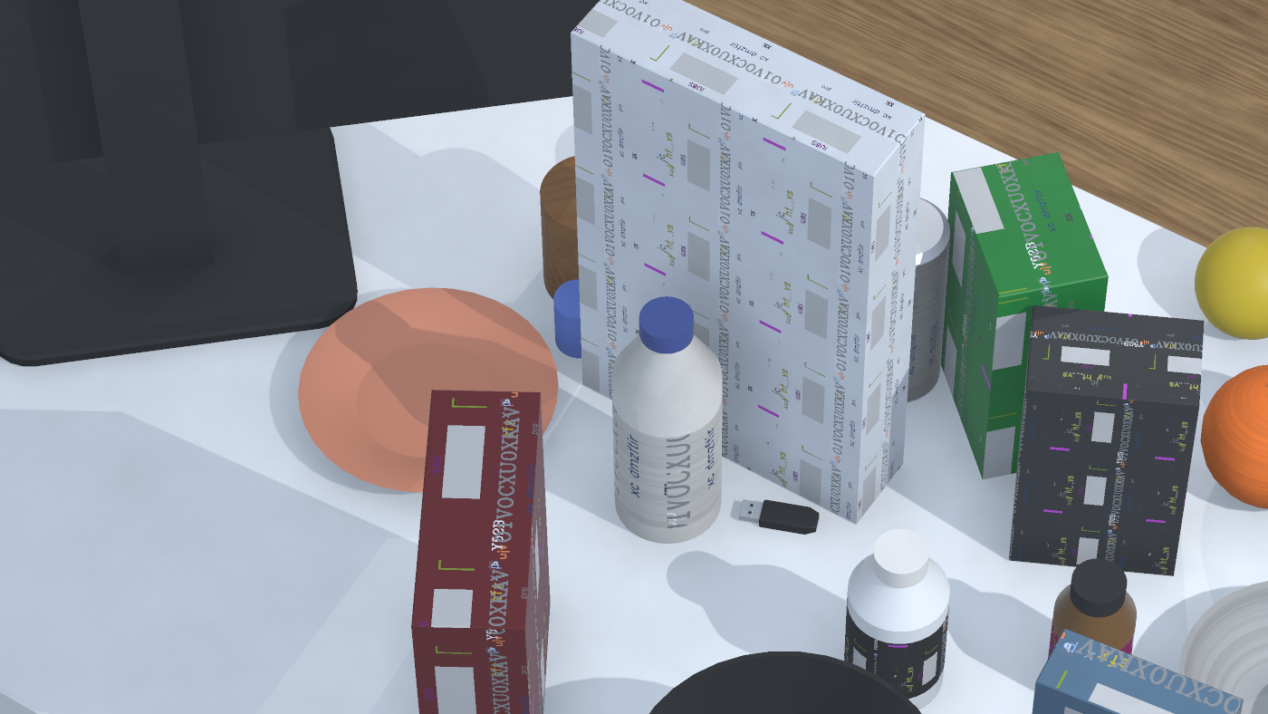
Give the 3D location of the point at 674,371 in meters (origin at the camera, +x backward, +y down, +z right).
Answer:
(-2.315, 0.008, 0.022)

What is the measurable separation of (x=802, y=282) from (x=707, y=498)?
173 millimetres

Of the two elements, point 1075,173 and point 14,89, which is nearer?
point 14,89

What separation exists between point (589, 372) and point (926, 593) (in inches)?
11.64

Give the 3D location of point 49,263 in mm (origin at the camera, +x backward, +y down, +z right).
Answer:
(-2540, -56, -352)

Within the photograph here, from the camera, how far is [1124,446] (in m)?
2.310

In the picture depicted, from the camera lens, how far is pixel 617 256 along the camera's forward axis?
2.374 meters

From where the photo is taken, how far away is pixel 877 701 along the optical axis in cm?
225.5

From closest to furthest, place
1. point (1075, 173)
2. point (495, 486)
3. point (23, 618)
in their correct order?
1. point (495, 486)
2. point (23, 618)
3. point (1075, 173)

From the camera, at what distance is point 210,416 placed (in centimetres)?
247.8

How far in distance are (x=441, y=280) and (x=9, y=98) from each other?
0.285 m

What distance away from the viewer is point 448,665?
2.173 m

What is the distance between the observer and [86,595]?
2399 millimetres

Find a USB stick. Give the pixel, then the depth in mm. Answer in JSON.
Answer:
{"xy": [780, 516], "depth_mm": 2419}

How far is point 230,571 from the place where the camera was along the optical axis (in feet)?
7.901

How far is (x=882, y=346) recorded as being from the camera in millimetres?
2321

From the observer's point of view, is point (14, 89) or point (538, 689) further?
point (14, 89)

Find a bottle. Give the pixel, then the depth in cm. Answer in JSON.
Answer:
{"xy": [899, 615], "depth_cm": 227.6}

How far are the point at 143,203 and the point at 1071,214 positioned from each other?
550 mm
